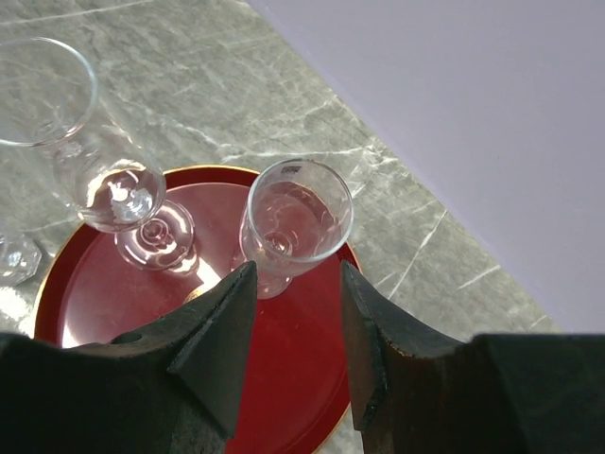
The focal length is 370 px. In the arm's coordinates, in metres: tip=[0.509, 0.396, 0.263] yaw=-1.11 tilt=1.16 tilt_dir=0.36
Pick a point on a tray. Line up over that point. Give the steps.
Tray: pixel (95, 298)
Spot straight below the gripper: (257, 305)
Gap right in the image ≈ -0.151 m
Gap up in the image ≈ 0.004 m
Image right, in the arm's axes = (cos(yaw), sin(yaw)) = (cos(-1.11), sin(-1.11)) = (0.445, -0.896)
Image up, in the arm's axes = (-sin(yaw), cos(yaw)) = (0.896, 0.445)
Move = gap right × image right + gap up × image up = -0.151 × (0.445, -0.896) + 0.004 × (0.896, 0.445) = (-0.064, 0.137) m
Goal = tip + move = (0.509, 0.396) + (-0.064, 0.137) = (0.445, 0.533) m
Distance to move = √((-0.064)² + 0.137²) = 0.151 m
Lined up before the move (within 0.02 m)? 0.151 ≥ 0.02, so no
